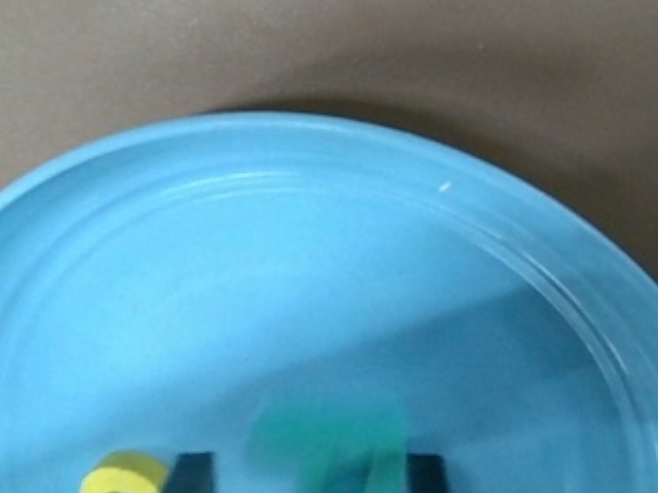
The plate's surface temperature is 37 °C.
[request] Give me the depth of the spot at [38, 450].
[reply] 20.4 centimeters
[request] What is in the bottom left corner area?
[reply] A small round yellow object
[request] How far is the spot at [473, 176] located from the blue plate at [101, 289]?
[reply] 9.0 centimeters
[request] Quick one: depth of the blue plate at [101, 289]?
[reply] 18.7 centimeters
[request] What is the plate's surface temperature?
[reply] 37 °C
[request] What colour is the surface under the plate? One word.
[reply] Brown
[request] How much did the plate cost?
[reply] I can't tell the plate's price from the photo.
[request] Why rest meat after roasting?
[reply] Resting lets the juices settle back through the meat, so less is lost when it's cut.
